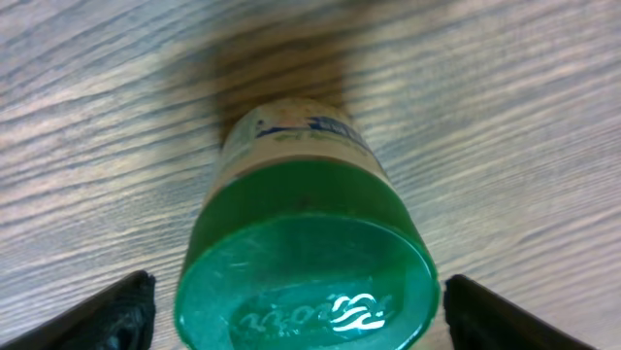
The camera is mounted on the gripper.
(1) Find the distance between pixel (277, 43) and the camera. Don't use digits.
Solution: Twelve centimetres.
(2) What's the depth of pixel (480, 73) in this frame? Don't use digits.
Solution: Fourteen centimetres.
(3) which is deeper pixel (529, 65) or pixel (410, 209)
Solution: Pixel (410, 209).
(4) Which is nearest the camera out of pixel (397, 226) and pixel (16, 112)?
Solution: Pixel (397, 226).
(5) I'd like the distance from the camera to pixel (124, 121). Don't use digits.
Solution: Thirteen centimetres.
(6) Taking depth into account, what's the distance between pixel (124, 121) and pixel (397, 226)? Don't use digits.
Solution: Twelve centimetres.
